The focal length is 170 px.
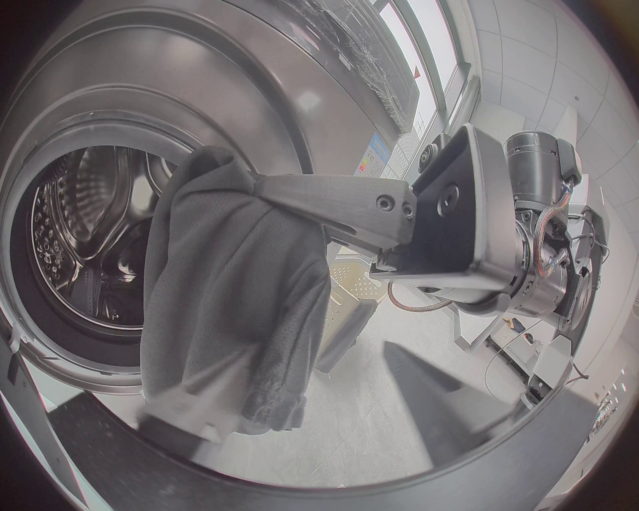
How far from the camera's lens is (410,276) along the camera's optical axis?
6.8 cm

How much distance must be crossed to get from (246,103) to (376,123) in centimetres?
15.3

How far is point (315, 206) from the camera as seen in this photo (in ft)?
0.228

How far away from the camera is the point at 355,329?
562 mm

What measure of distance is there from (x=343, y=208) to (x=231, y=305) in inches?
2.36

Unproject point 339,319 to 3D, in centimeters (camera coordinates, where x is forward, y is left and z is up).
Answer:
(59.1, -7.5, -22.9)

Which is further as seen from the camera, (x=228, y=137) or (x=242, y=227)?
(x=228, y=137)

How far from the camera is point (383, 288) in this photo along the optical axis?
33.31 inches

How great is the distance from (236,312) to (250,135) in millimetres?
131

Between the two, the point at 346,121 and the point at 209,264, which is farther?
the point at 346,121

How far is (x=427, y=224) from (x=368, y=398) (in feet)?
2.696

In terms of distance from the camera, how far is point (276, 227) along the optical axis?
72mm

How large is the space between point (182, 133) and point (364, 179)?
0.124 metres

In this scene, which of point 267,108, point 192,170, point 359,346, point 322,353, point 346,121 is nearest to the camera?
point 192,170

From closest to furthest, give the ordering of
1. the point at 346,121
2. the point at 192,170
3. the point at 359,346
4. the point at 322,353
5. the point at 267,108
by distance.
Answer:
the point at 192,170
the point at 267,108
the point at 346,121
the point at 322,353
the point at 359,346

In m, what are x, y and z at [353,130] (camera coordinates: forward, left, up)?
(0.162, -0.038, 0.137)

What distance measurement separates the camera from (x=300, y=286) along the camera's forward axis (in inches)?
2.80

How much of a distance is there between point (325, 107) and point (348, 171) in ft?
0.276

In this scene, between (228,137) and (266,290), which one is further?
(228,137)

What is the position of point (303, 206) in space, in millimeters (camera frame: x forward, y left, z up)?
(71, 6, 21)

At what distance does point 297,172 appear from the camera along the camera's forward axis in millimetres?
161

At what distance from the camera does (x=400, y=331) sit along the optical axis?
1113mm

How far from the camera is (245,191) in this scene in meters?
0.073
